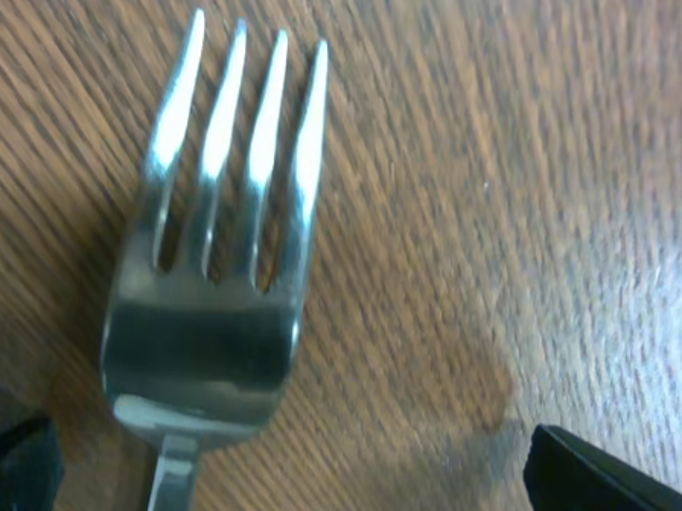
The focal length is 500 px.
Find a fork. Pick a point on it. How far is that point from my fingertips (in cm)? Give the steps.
Where the fingertips would meet: at (288, 445), depth ~ 9.5 cm
Fork: at (200, 335), depth ~ 7.8 cm
Ahead = object depth - fingertip depth = 7.8 - 9.5 = -1.7 cm
Right of the fingertips ~ -1.4 cm
Down from the fingertips ~ -2.4 cm
Straight-line distance = sqrt(ahead**2 + right**2 + down**2) = sqrt((-1.7)**2 + (-1.4)**2 + (-2.4)**2) = 3.3 cm
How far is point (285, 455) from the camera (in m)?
0.101
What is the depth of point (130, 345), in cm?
7.7
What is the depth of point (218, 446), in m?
0.087
